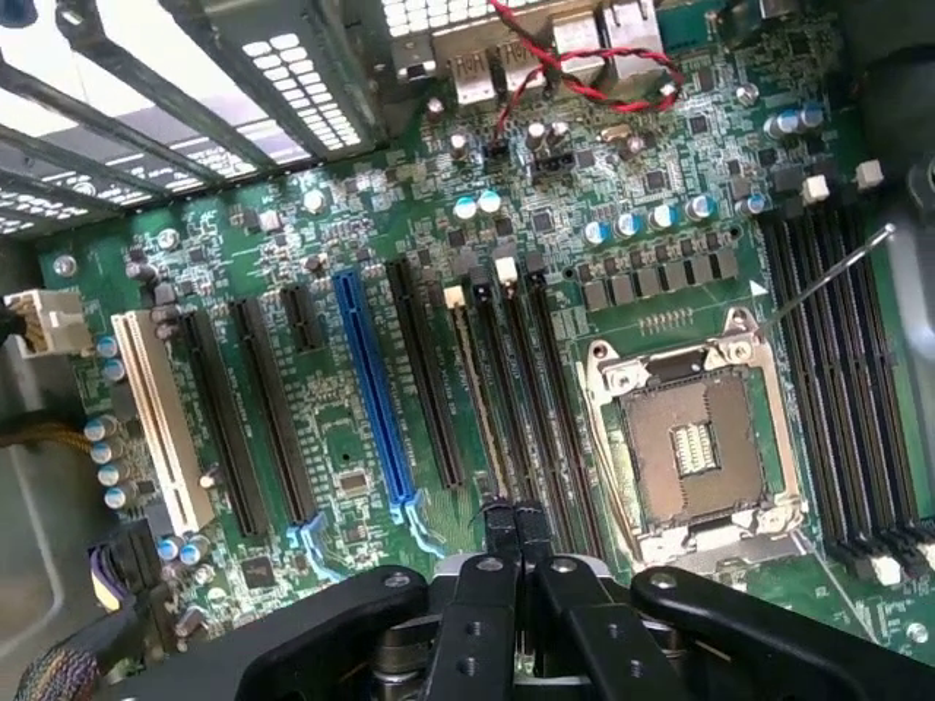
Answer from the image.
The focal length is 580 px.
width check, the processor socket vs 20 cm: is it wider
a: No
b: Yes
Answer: a
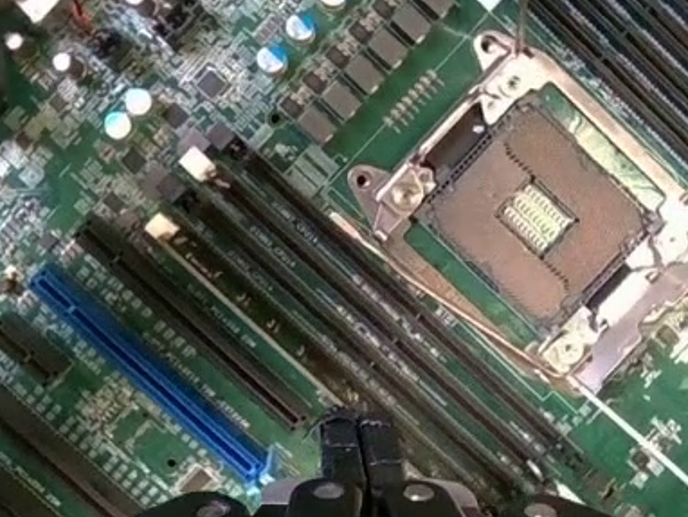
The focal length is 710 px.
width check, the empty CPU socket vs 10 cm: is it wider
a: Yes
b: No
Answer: b
